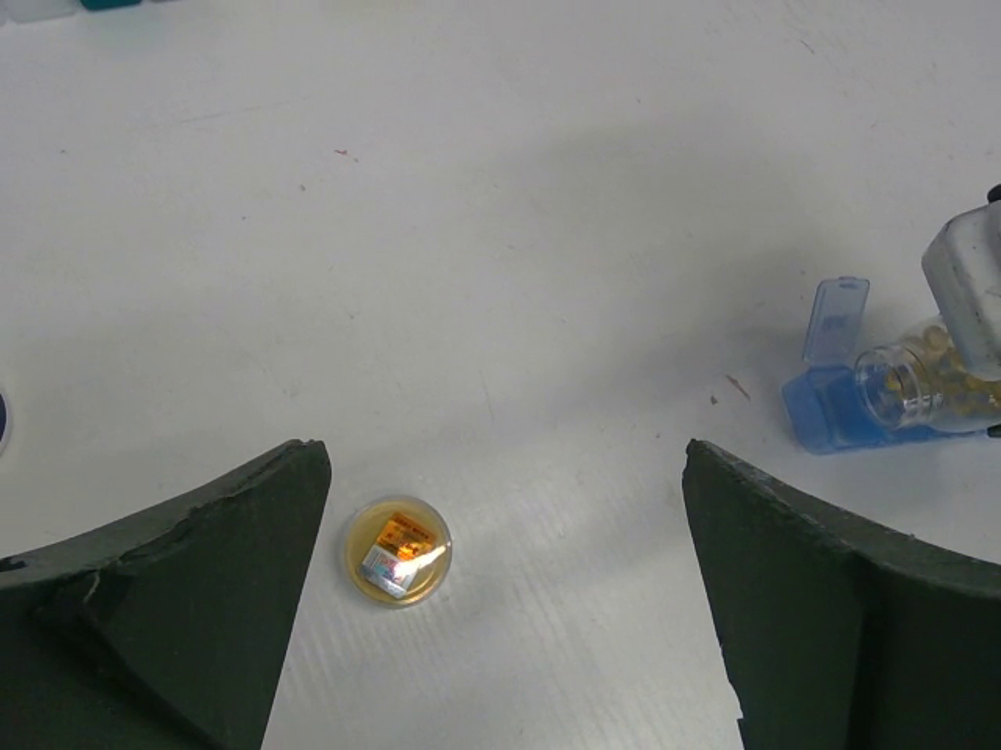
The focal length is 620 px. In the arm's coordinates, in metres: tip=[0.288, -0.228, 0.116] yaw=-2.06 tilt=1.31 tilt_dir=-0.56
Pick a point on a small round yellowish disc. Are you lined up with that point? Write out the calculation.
Small round yellowish disc: pixel (398, 550)
Going straight down, the gripper lands at: (446, 522)
Offset right in the picture: about -0.017 m
Offset up in the picture: about -0.011 m
Picture right, in the arm's axes = (cos(yaw), sin(yaw)) = (cos(-2.06), sin(-2.06)) = (-0.470, -0.883)
Picture up, in the arm's axes = (-sin(yaw), cos(yaw)) = (0.883, -0.470)
Move = offset right * picture right + offset up * picture up = -0.017 * (-0.470, -0.883) + (-0.011) * (0.883, -0.470) = (-0.002, 0.020) m
New position = tip + move = (0.288, -0.228) + (-0.002, 0.020) = (0.286, -0.208) m
Distance to move = sqrt((-0.002)^2 + 0.020^2) = 0.02010 m
Lined up (within 0.02 m)? 0.02010 >= 0.02, so no
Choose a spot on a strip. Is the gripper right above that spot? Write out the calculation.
Strip: pixel (828, 411)
Going straight down, the gripper lands at: (446, 522)
Offset right in the picture: about 0.170 m
Offset up in the picture: about 0.058 m
Picture right, in the arm's axes = (cos(yaw), sin(yaw)) = (cos(-2.06), sin(-2.06)) = (-0.470, -0.883)
Picture up, in the arm's axes = (-sin(yaw), cos(yaw)) = (0.883, -0.470)
Move = offset right * picture right + offset up * picture up = 0.170 * (-0.470, -0.883) + 0.058 * (0.883, -0.470) = (-0.029, -0.177) m
New position = tip + move = (0.288, -0.228) + (-0.029, -0.177) = (0.259, -0.405) m
Distance to move = sqrt((-0.029)^2 + (-0.177)^2) = 0.179 m
Lined up (within 0.02 m)? 0.179 >= 0.02, so no
